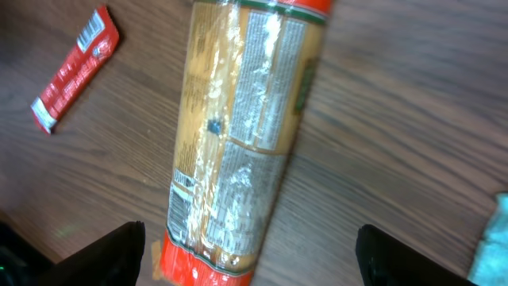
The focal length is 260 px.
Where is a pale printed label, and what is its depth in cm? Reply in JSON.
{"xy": [251, 169], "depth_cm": 16.5}
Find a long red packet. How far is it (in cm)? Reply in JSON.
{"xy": [92, 51], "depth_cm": 21.7}
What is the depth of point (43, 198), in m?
0.31
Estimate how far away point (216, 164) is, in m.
0.17
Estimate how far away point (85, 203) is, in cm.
28.7
